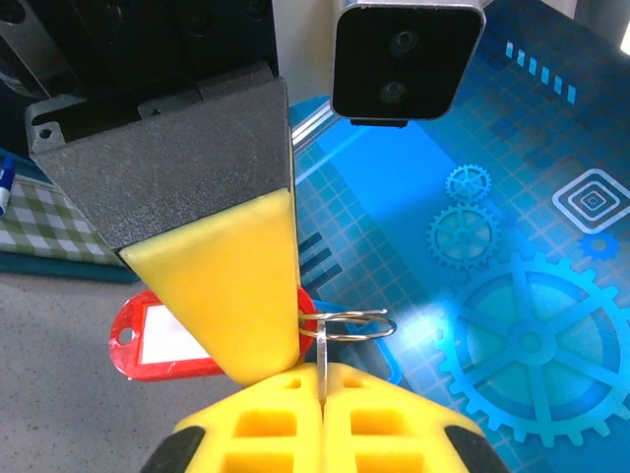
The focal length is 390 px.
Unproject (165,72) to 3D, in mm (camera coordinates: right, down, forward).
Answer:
(-39, -43, 99)

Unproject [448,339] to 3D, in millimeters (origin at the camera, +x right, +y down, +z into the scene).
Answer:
(223, 167, 650)

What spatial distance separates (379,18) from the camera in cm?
10.5

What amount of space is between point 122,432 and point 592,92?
918 millimetres

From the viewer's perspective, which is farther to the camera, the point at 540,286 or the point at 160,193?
the point at 540,286

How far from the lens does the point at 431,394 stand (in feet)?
2.07

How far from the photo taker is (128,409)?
19.97 inches

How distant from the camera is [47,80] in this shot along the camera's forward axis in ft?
0.31

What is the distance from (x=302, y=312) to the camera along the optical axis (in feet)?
0.30

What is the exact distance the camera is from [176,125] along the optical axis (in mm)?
85

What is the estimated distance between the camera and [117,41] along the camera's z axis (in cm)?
9.0

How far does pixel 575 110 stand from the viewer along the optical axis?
68.5cm

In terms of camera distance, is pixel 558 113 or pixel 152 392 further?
pixel 558 113

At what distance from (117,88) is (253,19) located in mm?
39

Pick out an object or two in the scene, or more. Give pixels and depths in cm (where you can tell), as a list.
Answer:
- red plastic tag [157,339]: 8.4 cm
- thin metal strip [320,350]
- keyring [356,325]

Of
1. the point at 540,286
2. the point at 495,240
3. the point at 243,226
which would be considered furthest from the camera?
the point at 495,240

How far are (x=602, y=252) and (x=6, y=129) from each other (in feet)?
3.16

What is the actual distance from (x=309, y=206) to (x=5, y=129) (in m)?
0.55
